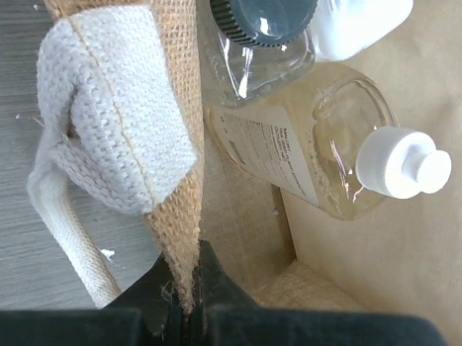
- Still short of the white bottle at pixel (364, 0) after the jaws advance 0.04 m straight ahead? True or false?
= true
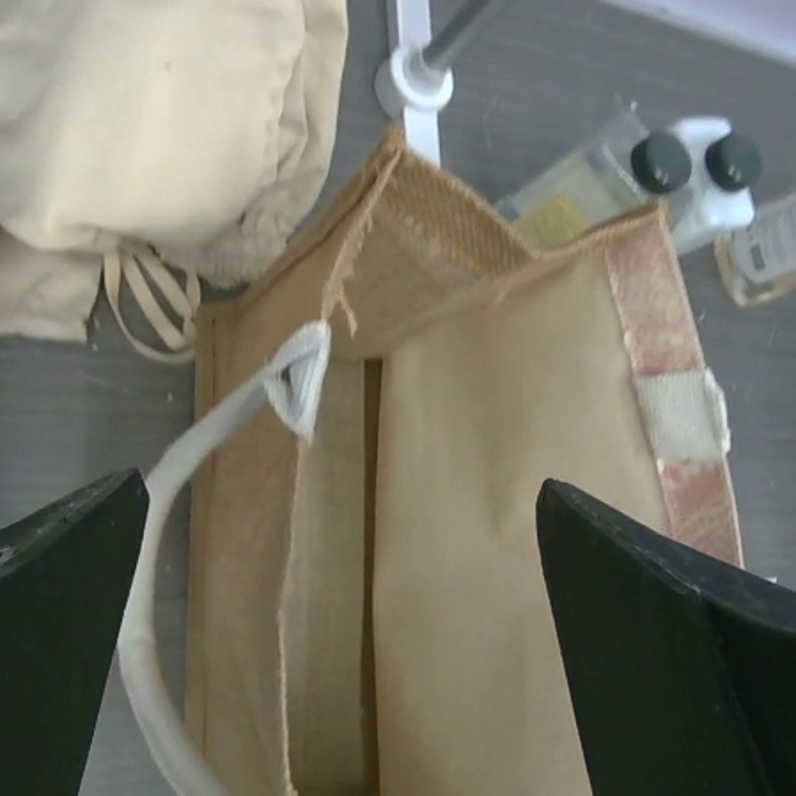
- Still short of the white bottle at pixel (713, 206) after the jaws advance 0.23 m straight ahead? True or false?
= true
